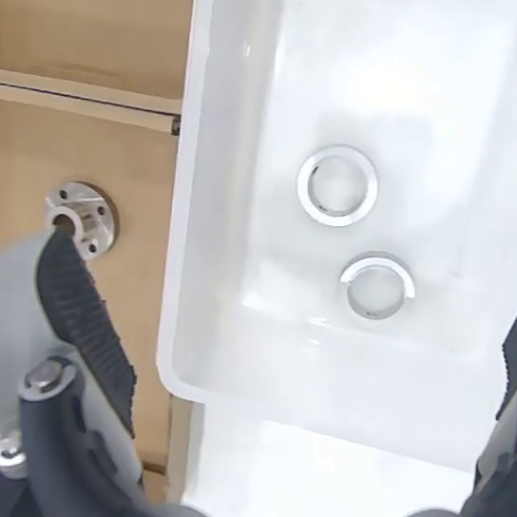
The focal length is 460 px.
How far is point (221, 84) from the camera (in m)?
0.214
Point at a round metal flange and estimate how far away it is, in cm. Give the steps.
Pixel: (79, 208)
Opposite edges: (55, 189), (112, 244)
Size in pixels = sqrt((112 - 55)**2 + (244 - 189)**2) = 79 px
True size ~ 5.7 cm
Distance from the camera = focal length * true size / size in pixels = 460 * 5.7 / 79 = 33.2 cm
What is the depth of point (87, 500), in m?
0.066
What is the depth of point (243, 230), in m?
0.302
